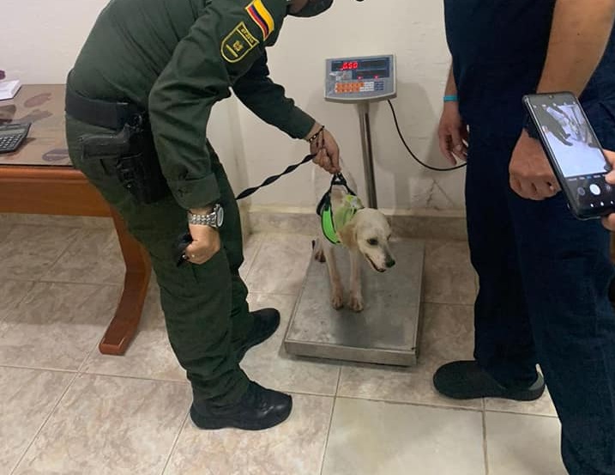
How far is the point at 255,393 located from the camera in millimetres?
1484

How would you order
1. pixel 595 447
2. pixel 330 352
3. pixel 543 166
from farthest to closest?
pixel 330 352, pixel 595 447, pixel 543 166

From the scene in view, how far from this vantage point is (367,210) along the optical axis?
1546 millimetres

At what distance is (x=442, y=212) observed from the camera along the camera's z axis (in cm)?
202

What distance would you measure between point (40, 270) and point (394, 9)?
1469 mm

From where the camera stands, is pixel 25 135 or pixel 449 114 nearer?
pixel 449 114

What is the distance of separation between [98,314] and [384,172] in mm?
1025

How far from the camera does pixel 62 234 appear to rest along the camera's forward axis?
230 centimetres

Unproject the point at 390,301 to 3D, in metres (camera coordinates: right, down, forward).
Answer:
(0.24, 0.18, 1.72)

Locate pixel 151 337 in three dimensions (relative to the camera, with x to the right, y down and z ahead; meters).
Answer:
(-0.47, 0.30, 1.79)

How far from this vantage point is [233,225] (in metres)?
1.46

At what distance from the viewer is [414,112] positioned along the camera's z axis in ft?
6.00

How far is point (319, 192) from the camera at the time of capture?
6.69 feet

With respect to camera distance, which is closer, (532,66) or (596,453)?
(532,66)

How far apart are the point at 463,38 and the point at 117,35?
1.93 ft

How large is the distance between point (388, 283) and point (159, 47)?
1006 millimetres

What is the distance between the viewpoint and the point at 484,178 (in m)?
1.16

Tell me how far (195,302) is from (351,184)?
82cm

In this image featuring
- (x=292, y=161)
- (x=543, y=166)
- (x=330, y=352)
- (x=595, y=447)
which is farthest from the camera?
(x=292, y=161)

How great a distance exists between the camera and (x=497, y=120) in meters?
1.01

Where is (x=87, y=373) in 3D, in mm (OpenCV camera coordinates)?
(-620, 383, 1693)

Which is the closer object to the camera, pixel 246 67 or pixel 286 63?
pixel 246 67

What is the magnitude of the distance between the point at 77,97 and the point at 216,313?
52cm
